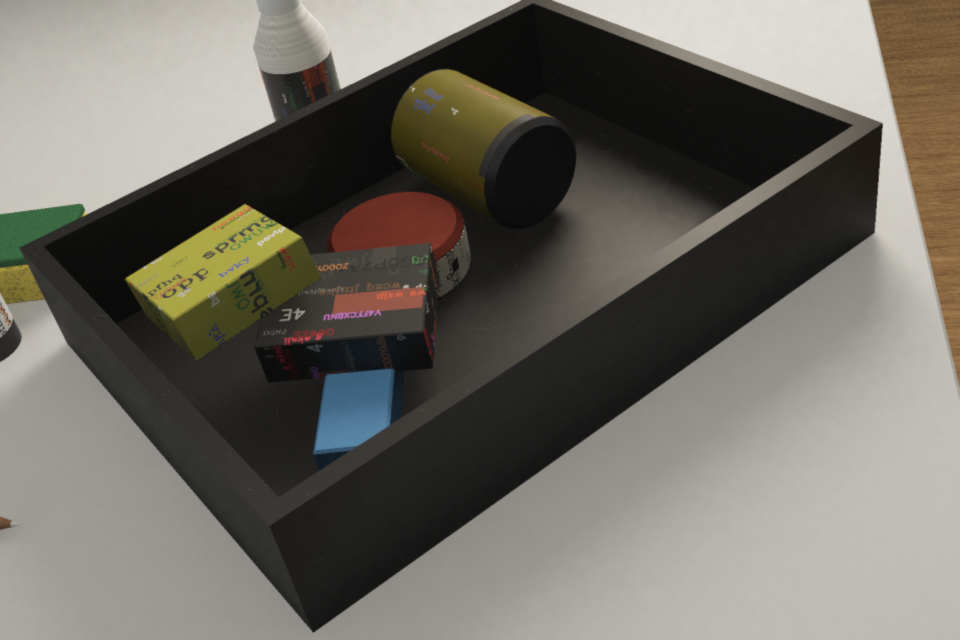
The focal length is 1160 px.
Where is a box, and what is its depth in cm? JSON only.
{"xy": [355, 316], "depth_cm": 61.5}
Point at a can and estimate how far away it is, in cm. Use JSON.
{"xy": [484, 148], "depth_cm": 70.1}
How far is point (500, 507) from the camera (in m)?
0.569
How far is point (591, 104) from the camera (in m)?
0.835
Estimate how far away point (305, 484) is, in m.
0.497
